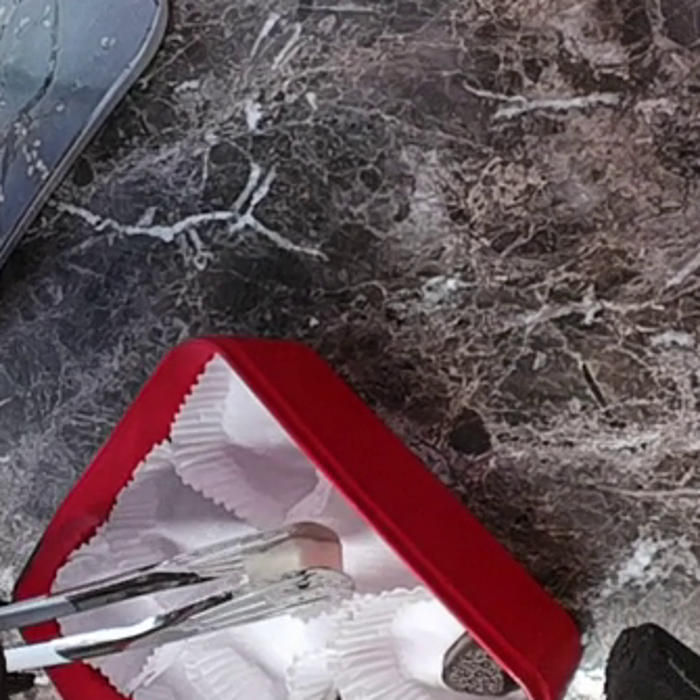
If the camera had to face away from the red box at column 521, row 625, which way would it rotate, left or right? Left
If a spotlight crossed the photo starting at the left edge, would it light the tray at column 15, row 99 after or before lighting the centre? Before
